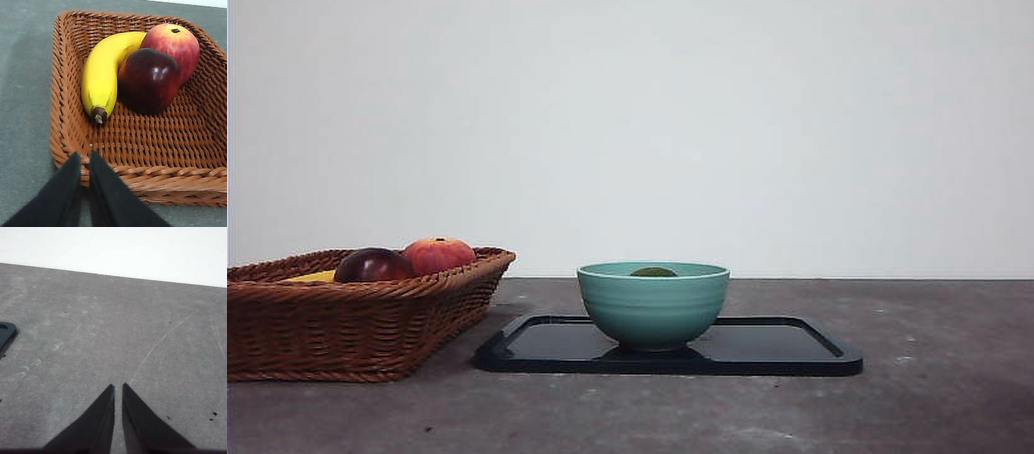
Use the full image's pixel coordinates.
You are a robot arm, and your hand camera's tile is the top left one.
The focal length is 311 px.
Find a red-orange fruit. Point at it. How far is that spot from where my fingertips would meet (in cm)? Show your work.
Where the fingertips would meet: pixel (87, 160), depth ≈ 12.3 cm
Red-orange fruit: pixel (173, 44), depth ≈ 33.9 cm
Ahead = object depth − fingertip depth = 33.9 − 12.3 = 21.6 cm
Right of the fingertips ≈ 9.5 cm
Down from the fingertips ≈ -7.5 cm
Straight-line distance = √(ahead² + right² + down²) = √(21.6² + 9.5² + (-7.5)²) = 24.8 cm
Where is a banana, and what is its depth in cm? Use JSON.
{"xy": [105, 73], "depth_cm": 31.5}
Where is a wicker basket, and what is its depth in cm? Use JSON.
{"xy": [183, 178], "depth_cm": 19.7}
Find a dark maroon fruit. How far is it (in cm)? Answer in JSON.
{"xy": [149, 78], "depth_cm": 30.2}
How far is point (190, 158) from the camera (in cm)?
28.7
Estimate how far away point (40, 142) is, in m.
0.296
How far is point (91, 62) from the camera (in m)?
0.335
